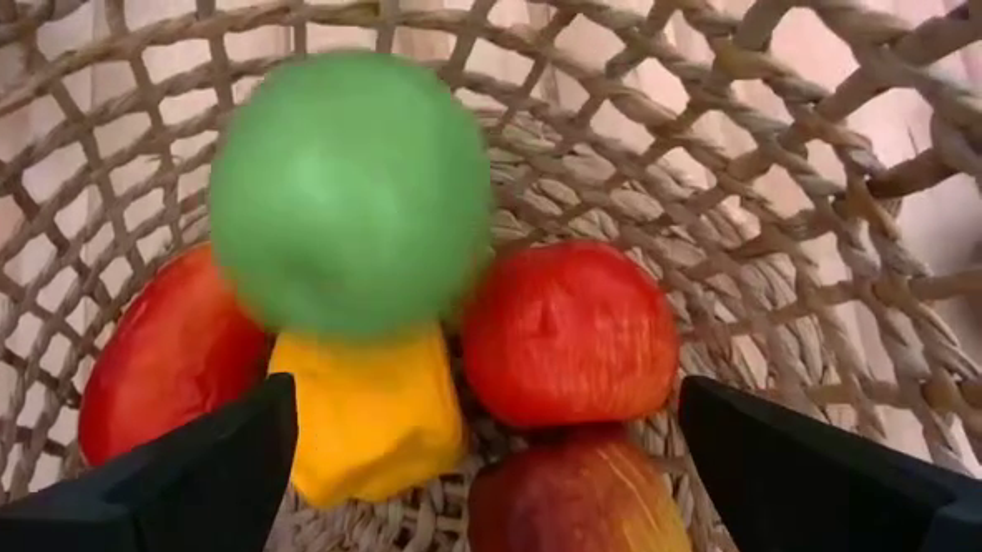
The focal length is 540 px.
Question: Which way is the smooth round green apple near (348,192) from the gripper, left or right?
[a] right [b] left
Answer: b

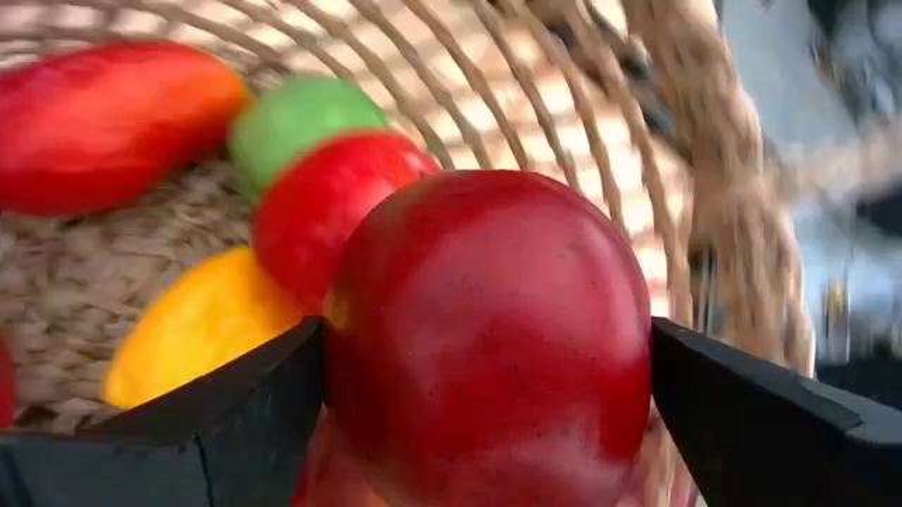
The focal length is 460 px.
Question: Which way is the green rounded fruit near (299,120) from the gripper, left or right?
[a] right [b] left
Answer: b

